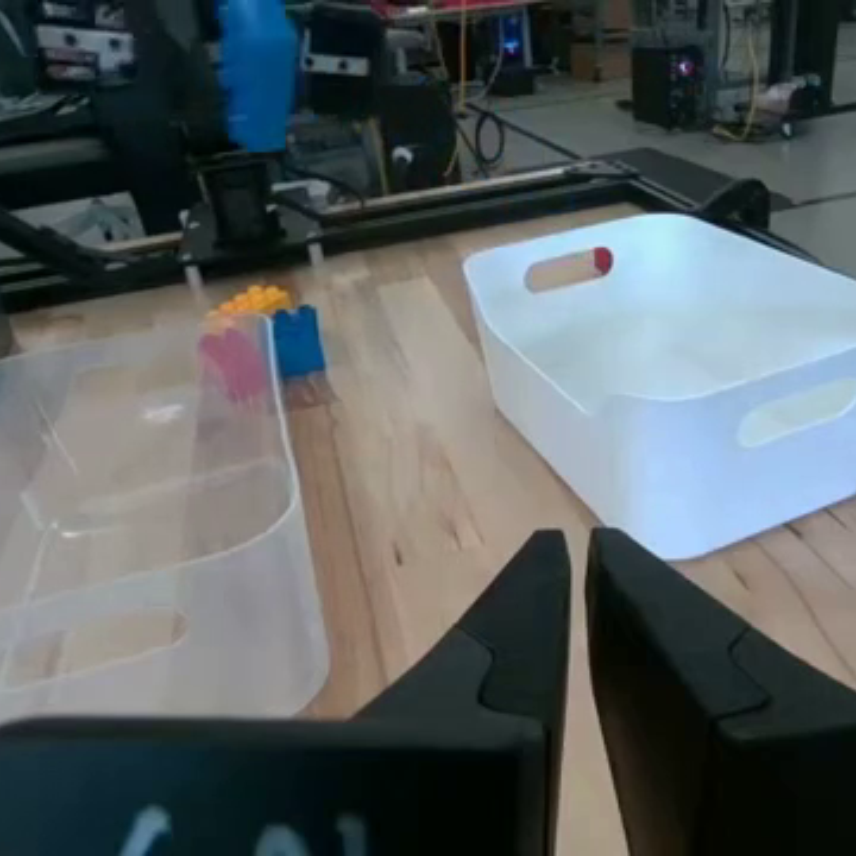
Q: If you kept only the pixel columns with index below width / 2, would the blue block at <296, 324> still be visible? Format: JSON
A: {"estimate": "yes"}
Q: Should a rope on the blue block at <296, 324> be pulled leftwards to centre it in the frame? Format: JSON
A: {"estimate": "no"}
